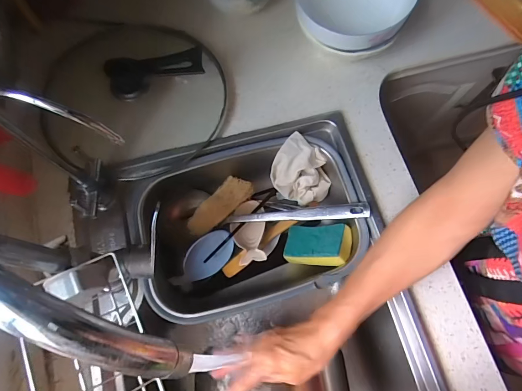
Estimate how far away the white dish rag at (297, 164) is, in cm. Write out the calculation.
Edge pixels: (299, 132), (299, 204)
Actual size ≈ 12.6 cm
Size in pixels = 204 - 132 = 72 px
Focal length ≈ 330 px
Distance = focal length * actual size / size in pixels = 330 * 12.6 / 72 = 57.8 cm
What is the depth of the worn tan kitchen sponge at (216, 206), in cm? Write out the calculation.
Edge pixels: (191, 234), (246, 180)
Actual size ≈ 13.8 cm
Size in pixels = sqrt((246 - 191)^2 + (234 - 180)^2) = 77 px
Distance = focal length * actual size / size in pixels = 330 * 13.8 / 77 = 59.1 cm
